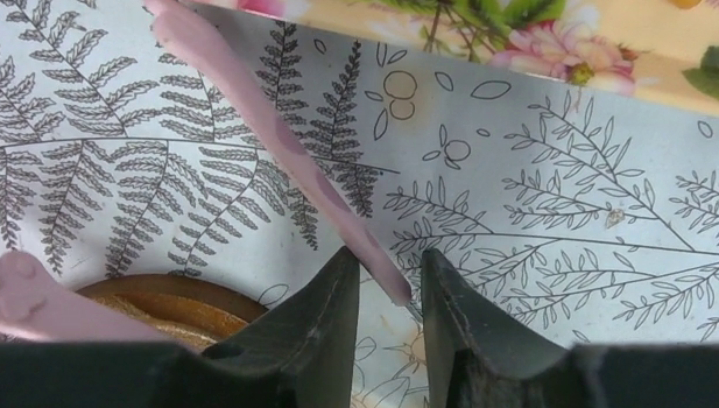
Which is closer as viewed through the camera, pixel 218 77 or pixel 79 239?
pixel 218 77

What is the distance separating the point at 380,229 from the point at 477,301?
0.185 feet

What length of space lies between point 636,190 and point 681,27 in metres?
0.046

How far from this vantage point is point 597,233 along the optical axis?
0.146 metres

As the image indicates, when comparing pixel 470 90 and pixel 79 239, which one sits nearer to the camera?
pixel 470 90

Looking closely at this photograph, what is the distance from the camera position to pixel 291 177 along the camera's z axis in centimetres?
13.3

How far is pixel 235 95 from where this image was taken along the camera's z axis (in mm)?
125

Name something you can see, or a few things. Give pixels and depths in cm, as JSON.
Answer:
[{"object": "thin pink stick", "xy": [255, 107], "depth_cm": 12.6}]

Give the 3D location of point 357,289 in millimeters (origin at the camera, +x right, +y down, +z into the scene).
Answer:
(0, 22, 130)

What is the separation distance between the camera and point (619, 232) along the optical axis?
146 millimetres

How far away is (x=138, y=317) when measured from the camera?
0.155 meters

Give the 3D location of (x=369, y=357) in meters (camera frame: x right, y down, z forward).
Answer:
(0.004, 0.050, 0.167)

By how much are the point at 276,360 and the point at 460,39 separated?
8.6cm

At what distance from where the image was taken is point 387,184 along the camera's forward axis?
0.145 m

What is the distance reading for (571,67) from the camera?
4.63 inches

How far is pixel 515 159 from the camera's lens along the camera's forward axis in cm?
14.0

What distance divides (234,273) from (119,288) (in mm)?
34
